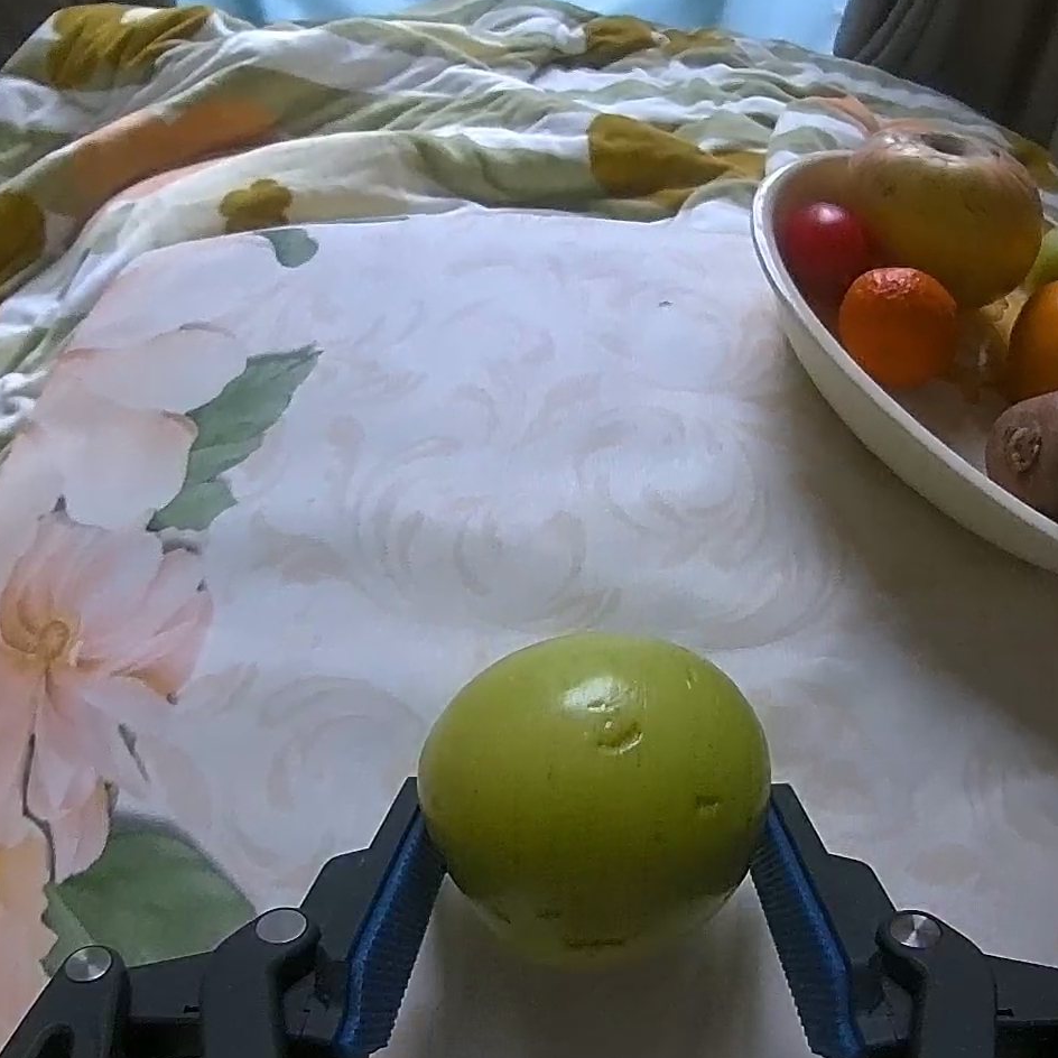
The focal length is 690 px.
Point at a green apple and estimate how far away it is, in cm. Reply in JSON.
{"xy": [595, 776], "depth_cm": 8.6}
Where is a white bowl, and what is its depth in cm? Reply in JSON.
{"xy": [931, 442], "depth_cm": 13.8}
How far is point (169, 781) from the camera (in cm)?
12.6
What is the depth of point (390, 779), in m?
0.13
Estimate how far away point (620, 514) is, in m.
0.16
